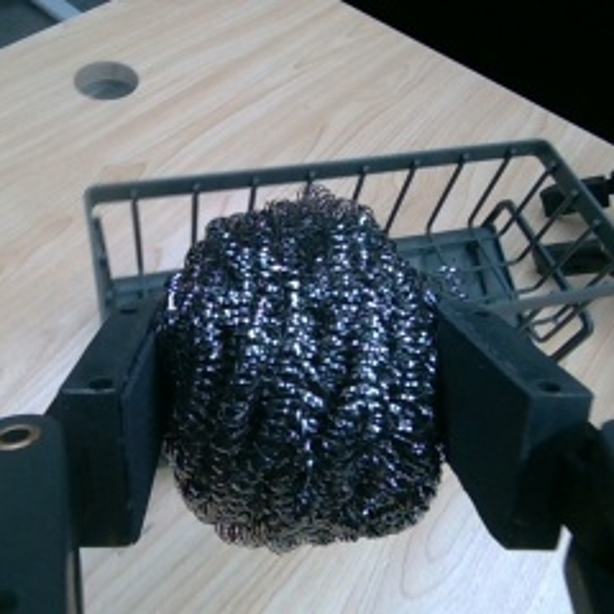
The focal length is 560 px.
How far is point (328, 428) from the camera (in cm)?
8.4
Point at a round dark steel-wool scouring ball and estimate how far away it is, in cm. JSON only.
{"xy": [298, 313], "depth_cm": 8.7}
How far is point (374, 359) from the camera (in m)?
0.09
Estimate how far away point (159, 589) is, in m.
0.24
